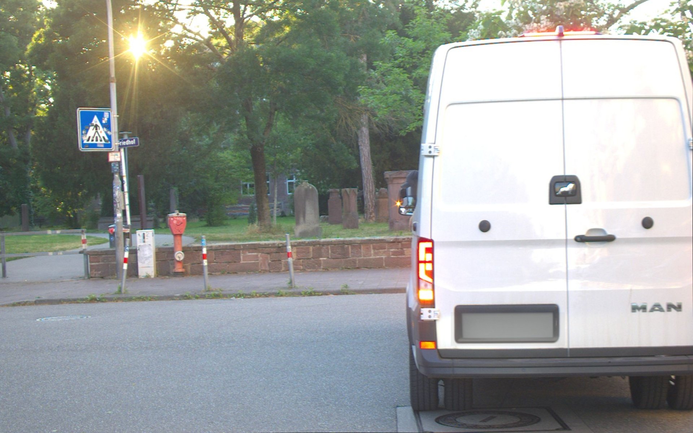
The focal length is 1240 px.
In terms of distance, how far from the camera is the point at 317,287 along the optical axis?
21.6 meters

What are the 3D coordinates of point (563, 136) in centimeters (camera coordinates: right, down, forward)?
(137, -47, 772)

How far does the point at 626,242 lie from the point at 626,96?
90 centimetres

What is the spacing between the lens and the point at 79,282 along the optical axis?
2437 cm

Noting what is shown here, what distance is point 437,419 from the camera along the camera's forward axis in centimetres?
827

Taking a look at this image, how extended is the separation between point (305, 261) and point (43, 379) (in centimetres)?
1320

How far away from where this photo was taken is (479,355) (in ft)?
25.4

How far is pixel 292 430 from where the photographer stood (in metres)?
8.27

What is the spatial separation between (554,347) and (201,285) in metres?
15.3

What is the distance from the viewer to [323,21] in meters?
40.5

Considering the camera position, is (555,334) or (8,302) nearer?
(555,334)

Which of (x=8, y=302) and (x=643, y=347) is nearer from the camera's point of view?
(x=643, y=347)

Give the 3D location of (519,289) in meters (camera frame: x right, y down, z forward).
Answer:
(1.10, 0.48, 7.71)

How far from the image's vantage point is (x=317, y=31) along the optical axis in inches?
1580

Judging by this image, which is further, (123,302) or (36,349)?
(123,302)

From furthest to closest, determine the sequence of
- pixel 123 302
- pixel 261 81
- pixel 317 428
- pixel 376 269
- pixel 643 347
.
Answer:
1. pixel 261 81
2. pixel 376 269
3. pixel 123 302
4. pixel 317 428
5. pixel 643 347

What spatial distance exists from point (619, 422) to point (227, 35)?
142 feet

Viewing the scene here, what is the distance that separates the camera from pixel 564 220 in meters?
7.68

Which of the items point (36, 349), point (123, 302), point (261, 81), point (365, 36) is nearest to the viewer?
point (36, 349)

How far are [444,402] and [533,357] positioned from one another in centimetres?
108

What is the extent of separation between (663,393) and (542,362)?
4.17 feet

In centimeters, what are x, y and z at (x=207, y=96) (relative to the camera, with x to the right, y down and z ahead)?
(-447, -377, 4057)

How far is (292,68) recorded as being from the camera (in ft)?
128
